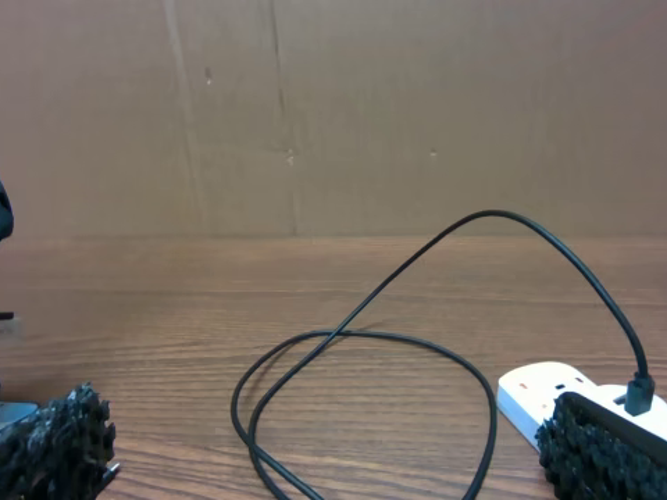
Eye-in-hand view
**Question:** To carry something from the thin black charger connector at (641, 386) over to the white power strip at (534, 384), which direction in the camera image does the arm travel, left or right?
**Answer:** Left

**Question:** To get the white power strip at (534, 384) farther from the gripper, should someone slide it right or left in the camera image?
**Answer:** Right

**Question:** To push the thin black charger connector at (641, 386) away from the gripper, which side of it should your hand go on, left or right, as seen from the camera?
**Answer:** Left

